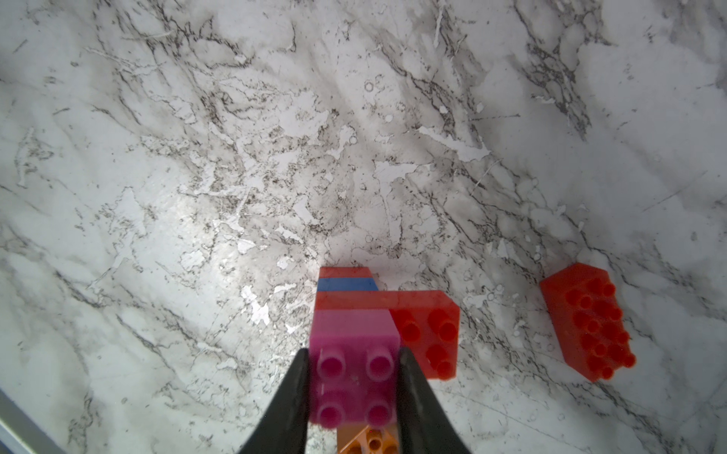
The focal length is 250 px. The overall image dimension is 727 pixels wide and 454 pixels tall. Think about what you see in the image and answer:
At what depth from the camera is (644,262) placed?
0.176 m

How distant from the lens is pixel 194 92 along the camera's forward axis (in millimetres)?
139

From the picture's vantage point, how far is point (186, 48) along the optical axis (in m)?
0.136

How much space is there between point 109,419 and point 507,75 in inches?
12.18

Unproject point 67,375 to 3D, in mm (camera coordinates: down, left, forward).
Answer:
(85, 168, 149)

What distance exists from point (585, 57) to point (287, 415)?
0.232 m

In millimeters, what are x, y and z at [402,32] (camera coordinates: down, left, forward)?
(-100, -27, 145)

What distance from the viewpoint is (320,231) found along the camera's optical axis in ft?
0.503

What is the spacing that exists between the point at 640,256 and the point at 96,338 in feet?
1.155

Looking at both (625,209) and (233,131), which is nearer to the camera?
(233,131)

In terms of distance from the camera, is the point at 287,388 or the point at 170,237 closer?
the point at 287,388

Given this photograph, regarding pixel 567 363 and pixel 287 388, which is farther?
pixel 567 363

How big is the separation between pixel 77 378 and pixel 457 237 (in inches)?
9.52

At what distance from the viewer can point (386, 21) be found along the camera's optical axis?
0.472ft

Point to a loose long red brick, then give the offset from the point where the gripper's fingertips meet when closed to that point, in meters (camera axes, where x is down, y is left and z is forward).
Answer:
[588, 322], offset (0.007, -0.141, 0.058)

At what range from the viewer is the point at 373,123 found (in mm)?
149

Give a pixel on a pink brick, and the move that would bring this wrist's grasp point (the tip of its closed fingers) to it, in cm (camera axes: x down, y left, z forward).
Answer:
[354,377], offset (-0.3, 0.1, -1.3)

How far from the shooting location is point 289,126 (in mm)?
145

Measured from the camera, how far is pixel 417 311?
112 millimetres
